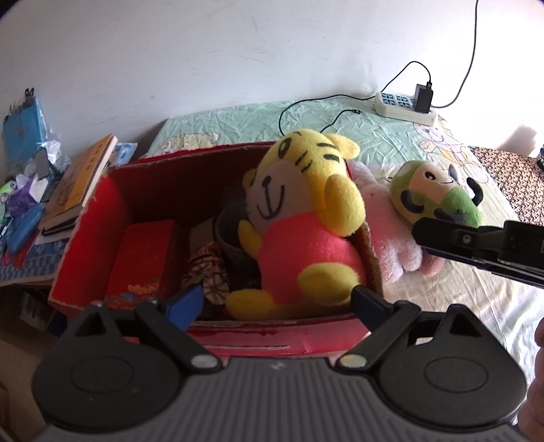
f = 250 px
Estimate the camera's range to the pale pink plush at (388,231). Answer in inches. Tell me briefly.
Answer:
11 in, roughly.
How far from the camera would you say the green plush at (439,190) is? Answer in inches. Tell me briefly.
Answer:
9 in from the camera.
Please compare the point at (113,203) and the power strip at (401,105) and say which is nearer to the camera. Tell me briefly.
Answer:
The point at (113,203) is in front.
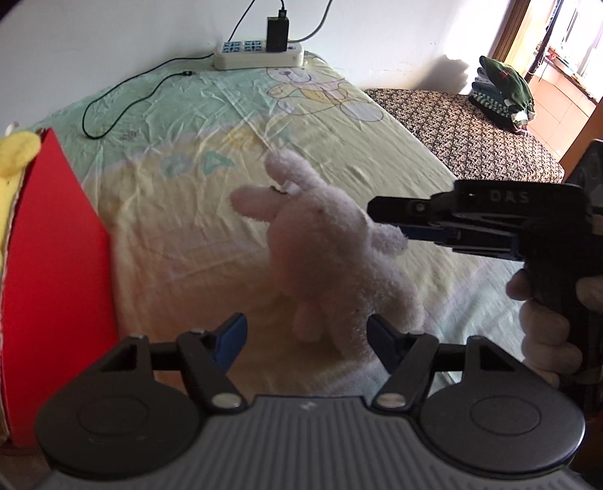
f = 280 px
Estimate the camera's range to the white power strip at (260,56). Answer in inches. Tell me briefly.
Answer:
16 in, roughly.
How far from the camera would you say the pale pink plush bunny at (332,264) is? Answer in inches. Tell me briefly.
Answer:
6 in from the camera.
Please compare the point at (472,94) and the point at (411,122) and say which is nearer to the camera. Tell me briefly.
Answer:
The point at (411,122) is in front.
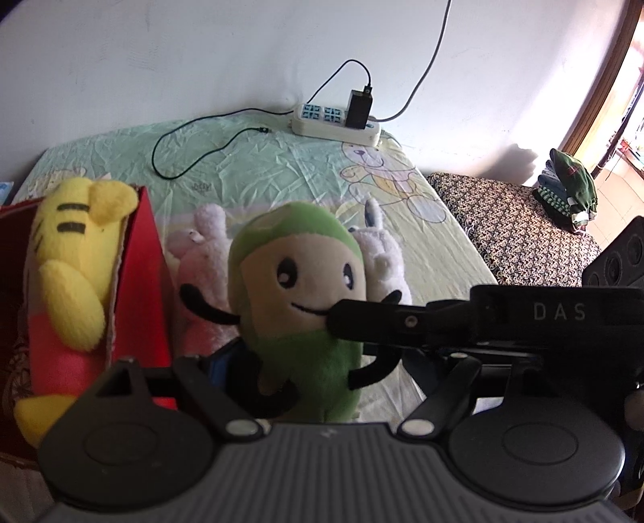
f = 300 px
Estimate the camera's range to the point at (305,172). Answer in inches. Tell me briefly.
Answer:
17 in, roughly.
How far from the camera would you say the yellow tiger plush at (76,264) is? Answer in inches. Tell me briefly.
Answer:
4 in from the camera.
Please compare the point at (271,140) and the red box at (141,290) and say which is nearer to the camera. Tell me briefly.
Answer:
The red box at (141,290) is in front.
